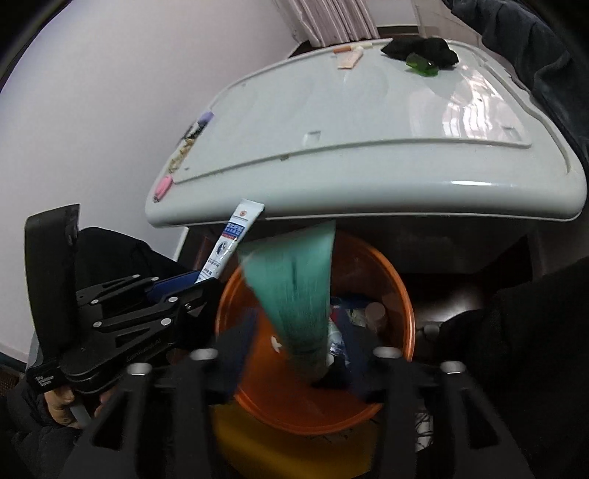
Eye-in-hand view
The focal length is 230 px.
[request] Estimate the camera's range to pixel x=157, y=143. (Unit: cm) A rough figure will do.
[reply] 57
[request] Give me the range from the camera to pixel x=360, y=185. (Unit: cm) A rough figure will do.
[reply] 17
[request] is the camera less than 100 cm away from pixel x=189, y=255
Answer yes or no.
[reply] yes
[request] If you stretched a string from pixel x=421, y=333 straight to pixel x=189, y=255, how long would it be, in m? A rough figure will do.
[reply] 0.73
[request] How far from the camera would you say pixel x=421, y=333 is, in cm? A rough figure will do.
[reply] 39
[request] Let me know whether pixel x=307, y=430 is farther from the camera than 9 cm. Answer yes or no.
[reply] yes
